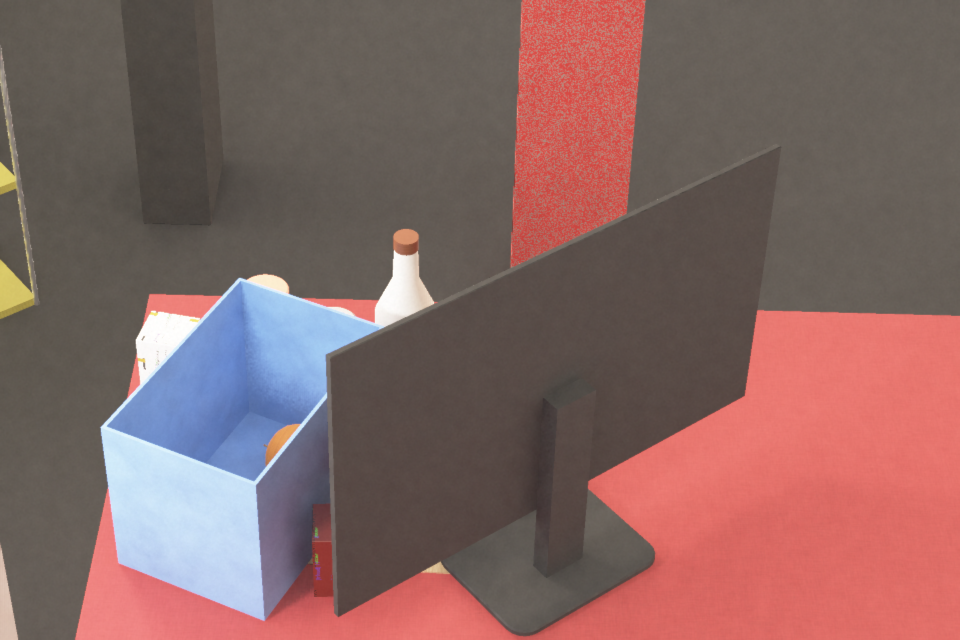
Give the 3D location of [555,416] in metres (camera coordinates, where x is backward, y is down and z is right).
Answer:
(-2.229, 0.106, 0.083)

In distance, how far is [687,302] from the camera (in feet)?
7.599

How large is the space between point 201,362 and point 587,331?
1.653 feet

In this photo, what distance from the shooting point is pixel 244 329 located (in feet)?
8.273

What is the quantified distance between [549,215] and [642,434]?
1.711 metres

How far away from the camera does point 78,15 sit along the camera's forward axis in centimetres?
497.2

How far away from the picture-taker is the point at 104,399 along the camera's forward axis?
3.916m

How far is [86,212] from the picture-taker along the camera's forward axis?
436.8 centimetres

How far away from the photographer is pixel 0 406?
3.894 m

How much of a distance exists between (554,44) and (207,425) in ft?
5.052

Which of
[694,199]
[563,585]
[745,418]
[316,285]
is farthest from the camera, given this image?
[316,285]

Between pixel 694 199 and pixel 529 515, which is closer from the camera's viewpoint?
pixel 694 199

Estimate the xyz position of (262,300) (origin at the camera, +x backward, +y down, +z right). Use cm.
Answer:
(-247.5, -2.4, -26.5)

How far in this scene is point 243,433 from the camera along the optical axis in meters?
2.580

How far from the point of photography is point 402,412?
209.3cm

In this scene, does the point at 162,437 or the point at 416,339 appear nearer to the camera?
the point at 416,339

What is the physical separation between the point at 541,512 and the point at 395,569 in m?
0.201
